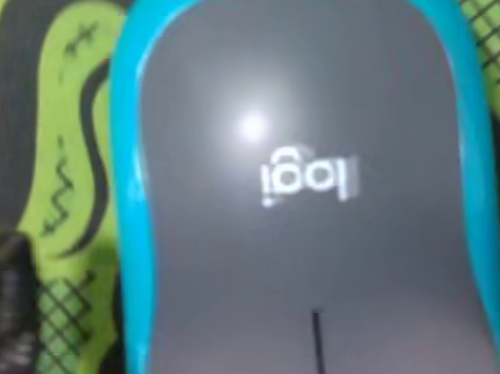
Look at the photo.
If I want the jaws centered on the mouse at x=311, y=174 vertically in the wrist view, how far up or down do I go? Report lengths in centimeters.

Up 2.2 cm.

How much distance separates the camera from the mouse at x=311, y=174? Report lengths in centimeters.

10.7 cm.

